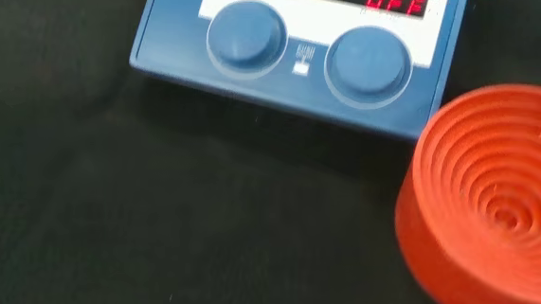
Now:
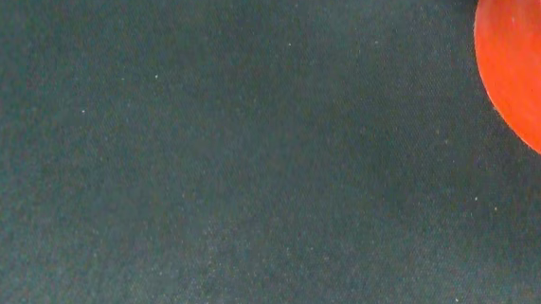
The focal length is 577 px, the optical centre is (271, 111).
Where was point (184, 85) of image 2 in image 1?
[185, 300]
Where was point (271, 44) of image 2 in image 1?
[247, 258]
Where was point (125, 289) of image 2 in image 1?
out of view
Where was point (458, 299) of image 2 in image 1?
out of view
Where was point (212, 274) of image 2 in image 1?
out of view
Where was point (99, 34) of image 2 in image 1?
[119, 269]
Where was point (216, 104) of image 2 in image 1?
out of view
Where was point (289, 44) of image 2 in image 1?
[260, 257]
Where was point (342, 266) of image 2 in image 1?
out of view
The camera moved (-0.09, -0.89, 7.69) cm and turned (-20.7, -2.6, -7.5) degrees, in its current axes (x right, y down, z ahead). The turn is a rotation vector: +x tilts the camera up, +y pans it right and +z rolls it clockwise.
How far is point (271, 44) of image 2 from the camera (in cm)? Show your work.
Match in image 1: (247, 258)
Lens distortion: small
With the camera's turn undone = (247, 258) rotated by (20.7, 2.6, 7.5) degrees = (269, 44)
Parallax in x = 269 - 271 = -2 px, too small to triangulate
Depth by eye: about 19.4 cm
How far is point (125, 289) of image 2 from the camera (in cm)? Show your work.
Match in image 1: out of view, so can't triangulate
Depth by eye: about 18.0 cm
